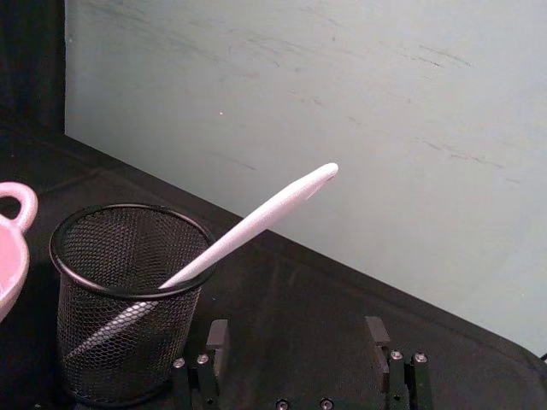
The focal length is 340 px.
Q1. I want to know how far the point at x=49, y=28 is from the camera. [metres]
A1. about 0.718 m

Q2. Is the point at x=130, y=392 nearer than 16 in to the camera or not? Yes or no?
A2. yes

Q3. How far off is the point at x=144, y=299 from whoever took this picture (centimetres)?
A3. about 16.3 cm

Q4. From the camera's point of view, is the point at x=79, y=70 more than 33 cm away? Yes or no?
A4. yes

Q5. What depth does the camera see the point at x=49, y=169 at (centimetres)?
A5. about 40.6 cm

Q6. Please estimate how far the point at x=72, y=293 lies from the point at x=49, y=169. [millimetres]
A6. about 301 mm

